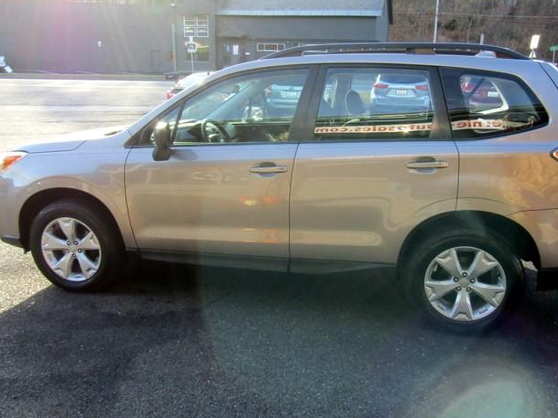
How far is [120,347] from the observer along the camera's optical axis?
3.16 meters

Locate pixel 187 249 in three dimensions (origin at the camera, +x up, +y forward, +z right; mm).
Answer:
(-297, 3665, -678)

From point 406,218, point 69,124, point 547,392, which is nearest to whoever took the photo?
point 547,392

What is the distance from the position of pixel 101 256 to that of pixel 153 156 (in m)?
0.91

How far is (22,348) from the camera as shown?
124 inches

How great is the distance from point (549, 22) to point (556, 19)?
0.98 m

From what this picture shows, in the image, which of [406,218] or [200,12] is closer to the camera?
[406,218]

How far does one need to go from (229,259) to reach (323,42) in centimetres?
3698

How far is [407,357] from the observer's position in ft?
9.86

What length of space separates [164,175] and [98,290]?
3.72ft

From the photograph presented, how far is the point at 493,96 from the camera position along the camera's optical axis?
3.11m

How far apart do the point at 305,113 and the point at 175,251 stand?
142 cm

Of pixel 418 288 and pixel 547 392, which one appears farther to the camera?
pixel 418 288

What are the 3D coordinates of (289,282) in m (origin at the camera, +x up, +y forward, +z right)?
(-0.62, 4.09, 0.09)

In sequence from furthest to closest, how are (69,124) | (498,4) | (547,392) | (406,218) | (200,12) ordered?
1. (498,4)
2. (200,12)
3. (69,124)
4. (406,218)
5. (547,392)

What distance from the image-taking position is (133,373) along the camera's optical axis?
2.90 m

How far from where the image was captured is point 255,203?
3.39 metres

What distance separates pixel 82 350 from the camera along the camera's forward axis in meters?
3.14

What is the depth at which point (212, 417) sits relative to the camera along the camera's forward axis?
2.52 metres

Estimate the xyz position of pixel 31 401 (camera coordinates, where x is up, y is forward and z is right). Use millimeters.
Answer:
(-1013, 2683, -1302)

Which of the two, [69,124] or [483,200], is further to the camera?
[69,124]

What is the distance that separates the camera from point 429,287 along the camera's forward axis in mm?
3201

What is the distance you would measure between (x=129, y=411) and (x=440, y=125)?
8.13 ft
